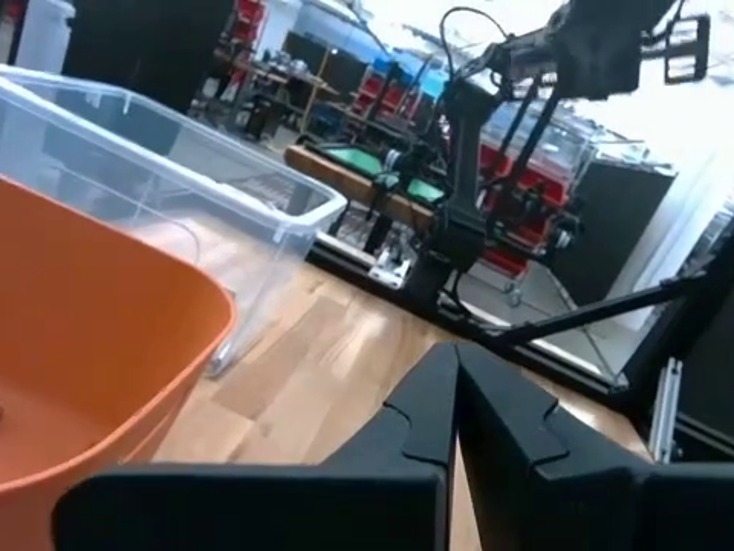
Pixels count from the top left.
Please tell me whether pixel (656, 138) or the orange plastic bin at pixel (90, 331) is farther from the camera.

Pixel (656, 138)

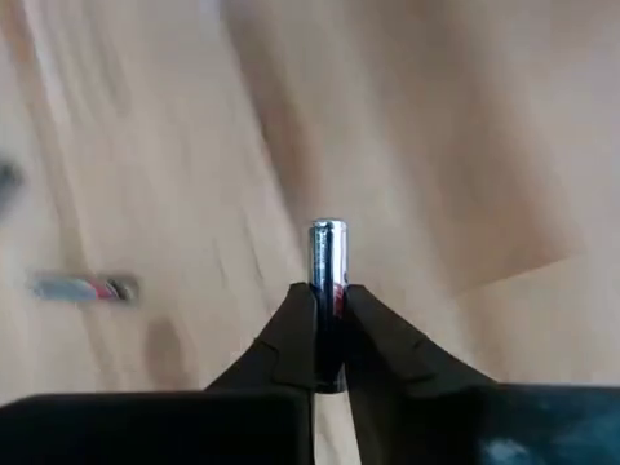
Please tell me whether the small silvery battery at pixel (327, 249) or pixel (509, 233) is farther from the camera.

Pixel (509, 233)

